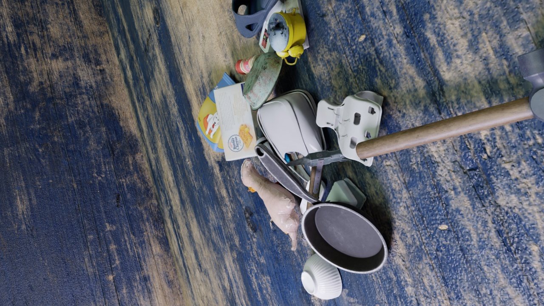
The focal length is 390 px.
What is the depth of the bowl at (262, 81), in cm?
95.0
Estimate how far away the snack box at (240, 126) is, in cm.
110.3
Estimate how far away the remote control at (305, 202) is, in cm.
94.6
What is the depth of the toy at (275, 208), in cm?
106.0
